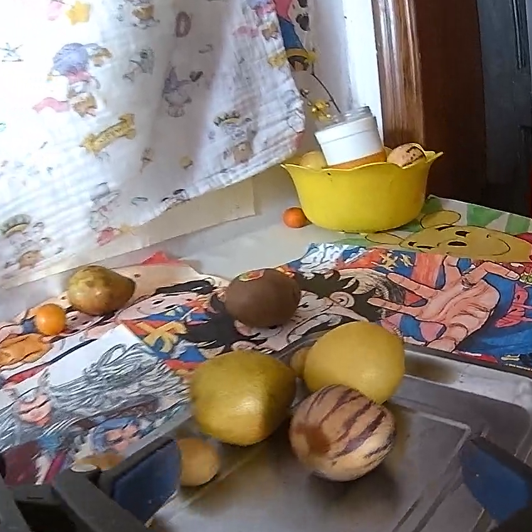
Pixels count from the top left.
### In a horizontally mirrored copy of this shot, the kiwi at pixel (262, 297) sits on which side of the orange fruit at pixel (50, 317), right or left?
left

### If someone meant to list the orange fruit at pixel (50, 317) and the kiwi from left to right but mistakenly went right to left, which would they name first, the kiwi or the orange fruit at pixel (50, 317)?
the kiwi

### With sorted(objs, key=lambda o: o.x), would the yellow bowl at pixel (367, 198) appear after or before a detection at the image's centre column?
after

